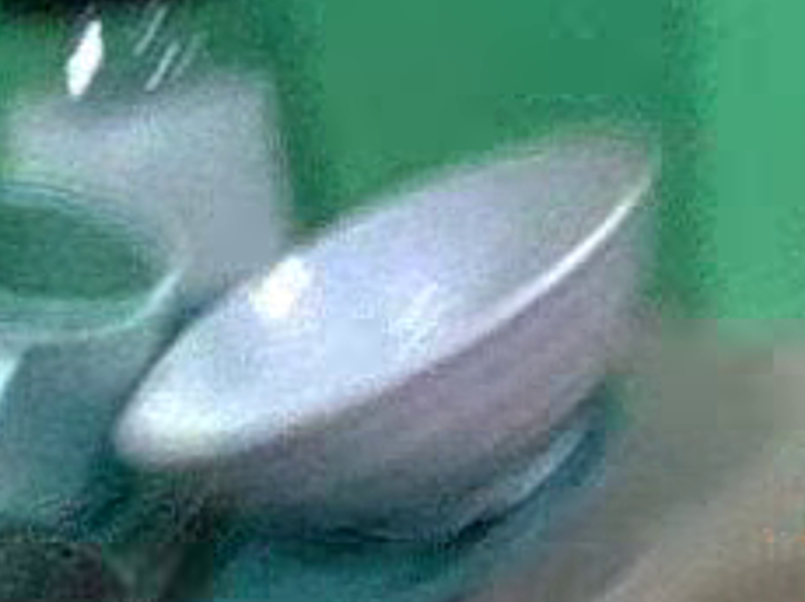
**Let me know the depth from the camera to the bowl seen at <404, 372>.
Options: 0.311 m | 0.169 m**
0.311 m

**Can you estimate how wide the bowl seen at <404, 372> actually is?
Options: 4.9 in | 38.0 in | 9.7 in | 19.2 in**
4.9 in

